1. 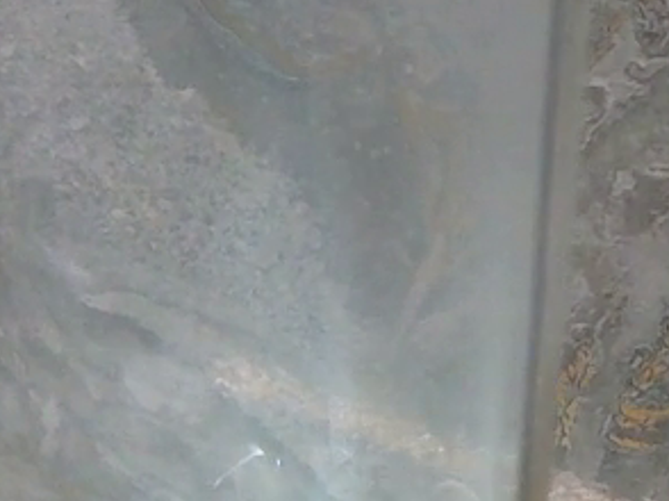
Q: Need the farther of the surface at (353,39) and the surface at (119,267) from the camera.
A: I think the surface at (119,267).
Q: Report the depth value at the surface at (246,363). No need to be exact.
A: Close to 189 millimetres.
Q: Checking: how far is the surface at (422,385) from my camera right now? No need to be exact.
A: I'd estimate 169 millimetres.
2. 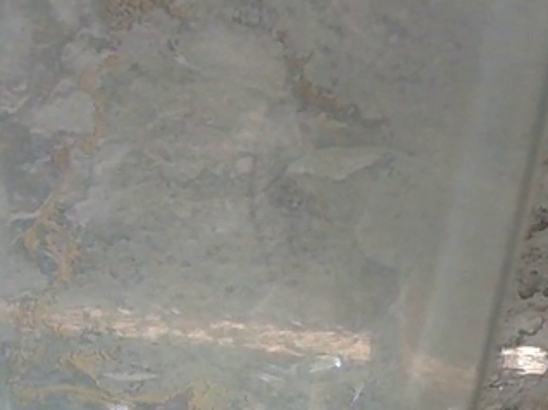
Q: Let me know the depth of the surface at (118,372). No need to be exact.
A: Roughly 129 millimetres from the viewpoint.
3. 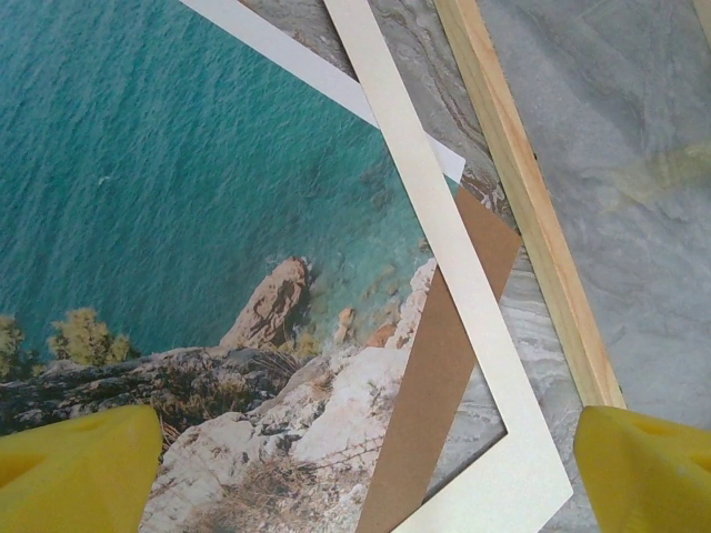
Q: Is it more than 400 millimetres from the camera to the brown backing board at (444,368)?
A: No.
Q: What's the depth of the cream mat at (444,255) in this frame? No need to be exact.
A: The depth is 213 millimetres.
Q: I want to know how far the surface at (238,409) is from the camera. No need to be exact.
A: Estimated at 158 millimetres.
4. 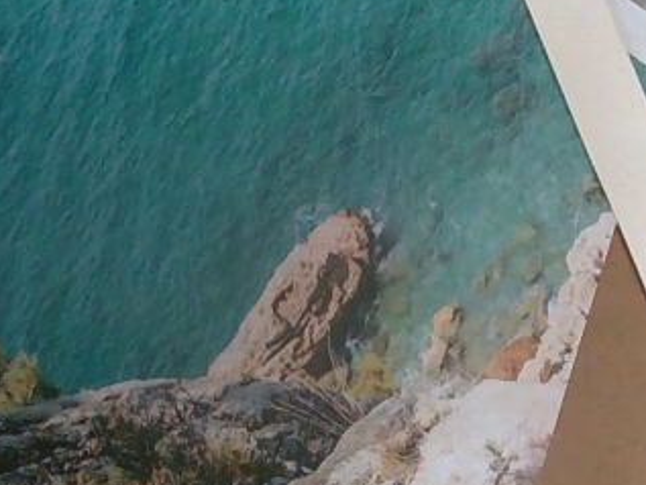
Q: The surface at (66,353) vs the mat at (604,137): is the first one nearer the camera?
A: Yes.
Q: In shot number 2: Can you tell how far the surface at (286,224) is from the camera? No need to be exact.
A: Somewhere near 109 millimetres.
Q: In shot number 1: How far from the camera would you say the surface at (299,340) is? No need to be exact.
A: The depth is 181 millimetres.
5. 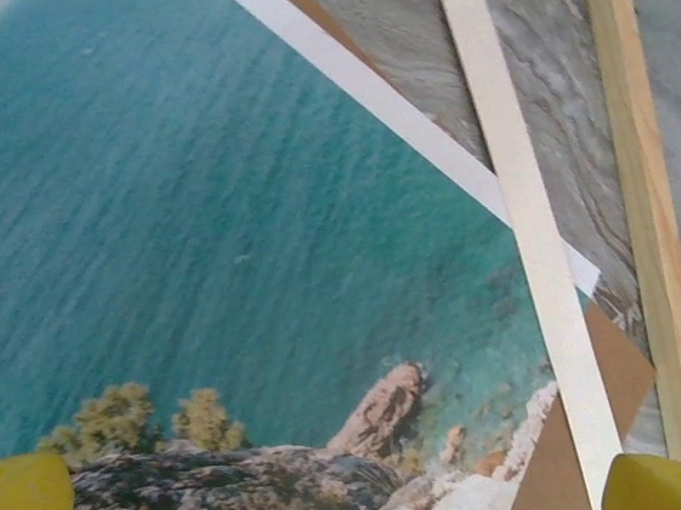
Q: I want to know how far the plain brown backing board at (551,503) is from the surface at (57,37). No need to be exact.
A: 248 millimetres
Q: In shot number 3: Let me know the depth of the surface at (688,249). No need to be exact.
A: I'd say 319 millimetres.
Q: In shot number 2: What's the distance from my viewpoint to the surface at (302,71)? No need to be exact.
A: Maybe 98 millimetres.
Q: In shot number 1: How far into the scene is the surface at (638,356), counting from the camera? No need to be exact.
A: About 146 millimetres from the camera.
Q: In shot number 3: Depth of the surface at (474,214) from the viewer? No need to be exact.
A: Roughly 227 millimetres.
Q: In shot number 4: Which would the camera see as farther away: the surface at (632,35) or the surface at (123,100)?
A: The farther one is the surface at (632,35).
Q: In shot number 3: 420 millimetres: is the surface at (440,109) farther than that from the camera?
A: No.
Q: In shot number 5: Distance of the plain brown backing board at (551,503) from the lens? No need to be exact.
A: Looks like 220 millimetres.
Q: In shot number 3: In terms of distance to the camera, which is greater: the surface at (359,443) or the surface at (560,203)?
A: The surface at (560,203) is the more distant one.
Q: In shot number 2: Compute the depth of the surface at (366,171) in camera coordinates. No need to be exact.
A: It's roughly 102 millimetres from the lens.
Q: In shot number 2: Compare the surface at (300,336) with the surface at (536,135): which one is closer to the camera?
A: The closer one is the surface at (536,135).
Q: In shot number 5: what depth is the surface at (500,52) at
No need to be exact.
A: 267 millimetres.
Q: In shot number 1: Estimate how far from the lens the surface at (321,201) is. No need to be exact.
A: It's about 170 millimetres away.
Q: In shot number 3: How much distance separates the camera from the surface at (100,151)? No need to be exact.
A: Estimated at 152 millimetres.
